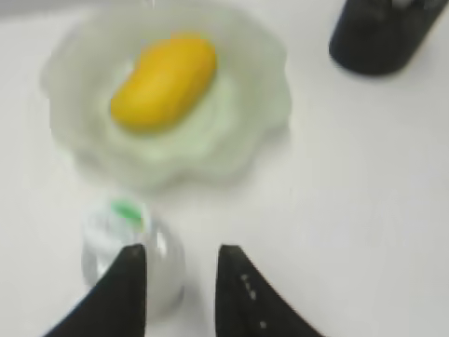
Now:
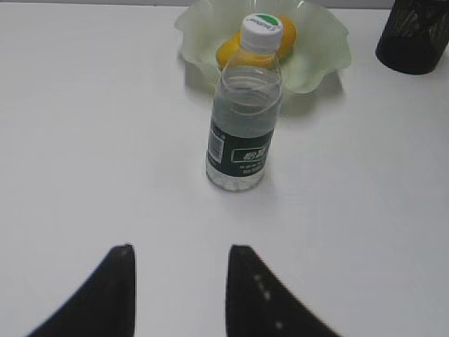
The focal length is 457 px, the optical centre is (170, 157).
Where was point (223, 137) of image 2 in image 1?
hidden
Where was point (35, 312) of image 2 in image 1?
out of view
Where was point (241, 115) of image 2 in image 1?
hidden
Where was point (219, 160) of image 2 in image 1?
hidden
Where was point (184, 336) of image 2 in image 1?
out of view
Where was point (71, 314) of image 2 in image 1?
on the gripper
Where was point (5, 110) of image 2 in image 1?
out of view
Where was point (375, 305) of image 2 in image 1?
out of view
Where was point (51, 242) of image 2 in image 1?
out of view
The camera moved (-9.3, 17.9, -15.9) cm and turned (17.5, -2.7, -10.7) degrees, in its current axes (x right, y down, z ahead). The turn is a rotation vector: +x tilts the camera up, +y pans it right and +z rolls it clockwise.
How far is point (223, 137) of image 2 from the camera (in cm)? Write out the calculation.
Match in image 1: hidden, so can't triangulate
Estimated depth: about 40.4 cm
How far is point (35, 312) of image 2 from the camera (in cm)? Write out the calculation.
Match in image 1: out of view, so can't triangulate
Estimated depth: about 35.9 cm
